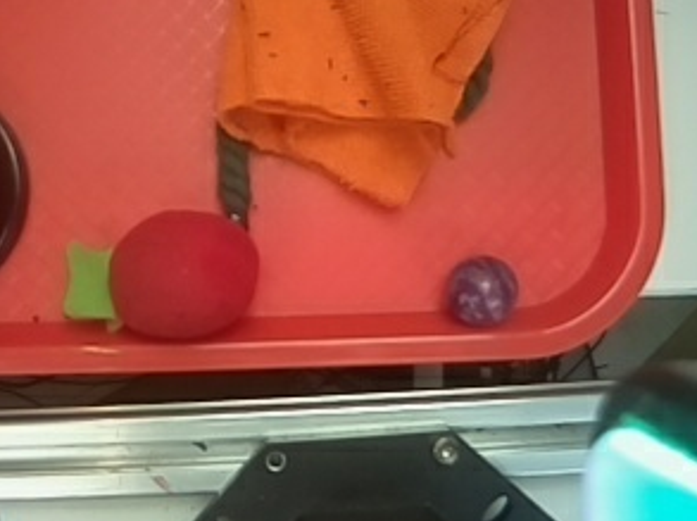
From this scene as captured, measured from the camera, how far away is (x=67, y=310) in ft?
0.924

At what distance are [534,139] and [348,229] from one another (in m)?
0.081

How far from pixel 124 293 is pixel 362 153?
9.9 cm

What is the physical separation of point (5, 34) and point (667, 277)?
27.8cm

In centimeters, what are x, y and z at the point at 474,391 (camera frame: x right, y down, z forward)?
(4.7, 4.9, 30.0)

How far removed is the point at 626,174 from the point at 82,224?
0.210 metres

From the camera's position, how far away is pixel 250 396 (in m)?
0.299

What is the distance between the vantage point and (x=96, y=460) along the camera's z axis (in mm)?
285

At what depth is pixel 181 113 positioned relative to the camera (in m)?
0.298

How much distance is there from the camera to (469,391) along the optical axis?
300 millimetres

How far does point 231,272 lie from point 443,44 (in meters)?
0.113

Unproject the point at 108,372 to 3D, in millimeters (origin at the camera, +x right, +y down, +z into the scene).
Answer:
(-88, 42, 286)

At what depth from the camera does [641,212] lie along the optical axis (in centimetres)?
30.1

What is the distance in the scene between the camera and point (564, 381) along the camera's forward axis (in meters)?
0.307

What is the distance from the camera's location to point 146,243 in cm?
27.0

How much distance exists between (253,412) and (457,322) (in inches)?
3.28

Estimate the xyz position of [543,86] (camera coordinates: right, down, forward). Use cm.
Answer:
(7.7, -6.8, 31.0)

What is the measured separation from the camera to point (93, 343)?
0.935ft
